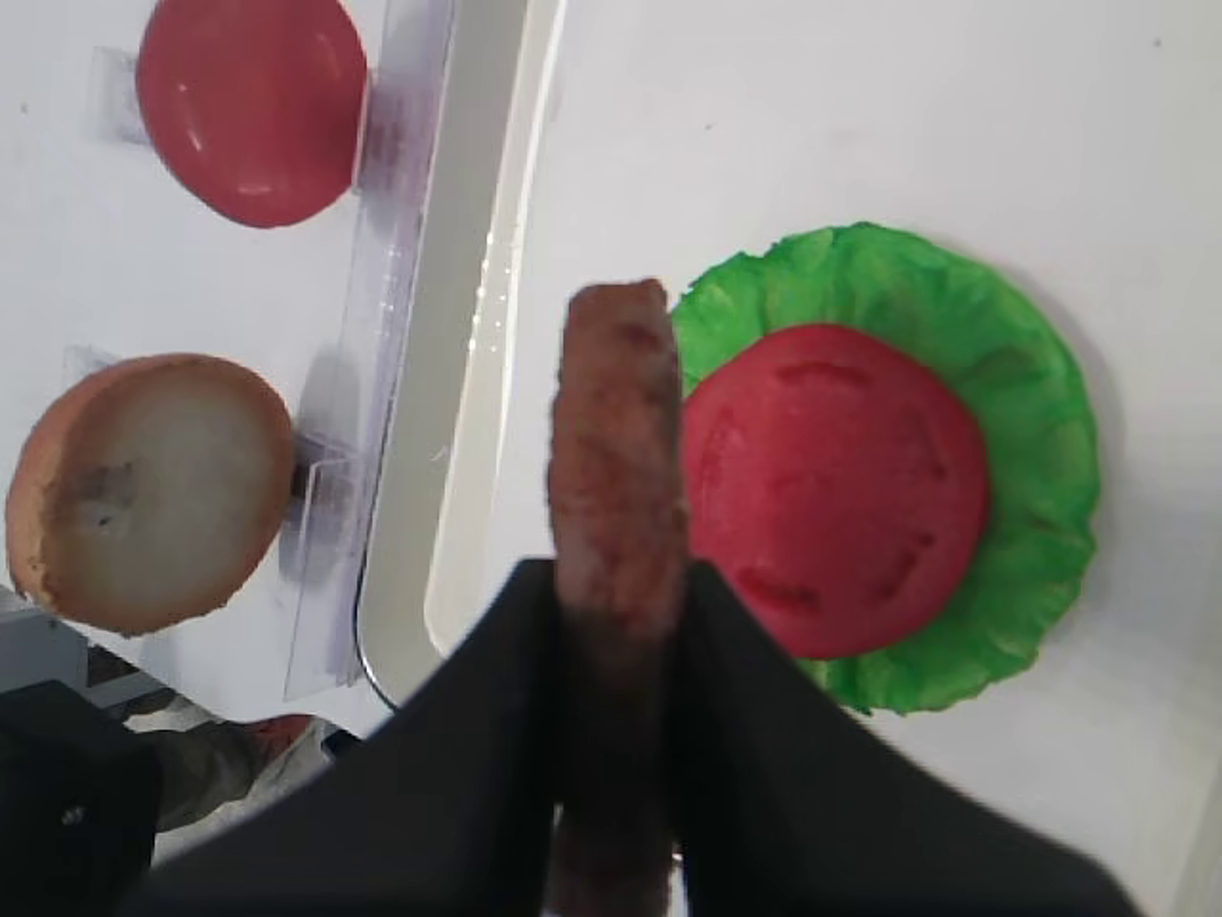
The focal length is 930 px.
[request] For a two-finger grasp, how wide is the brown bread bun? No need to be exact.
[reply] The width of the brown bread bun is 9 centimeters.
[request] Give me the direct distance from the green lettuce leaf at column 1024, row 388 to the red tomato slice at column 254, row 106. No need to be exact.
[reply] The real-world distance between the green lettuce leaf at column 1024, row 388 and the red tomato slice at column 254, row 106 is approximately 23 centimeters.
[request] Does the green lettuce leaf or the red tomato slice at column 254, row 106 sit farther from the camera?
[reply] Of the green lettuce leaf and the red tomato slice at column 254, row 106, the more remote from the camera is the red tomato slice.
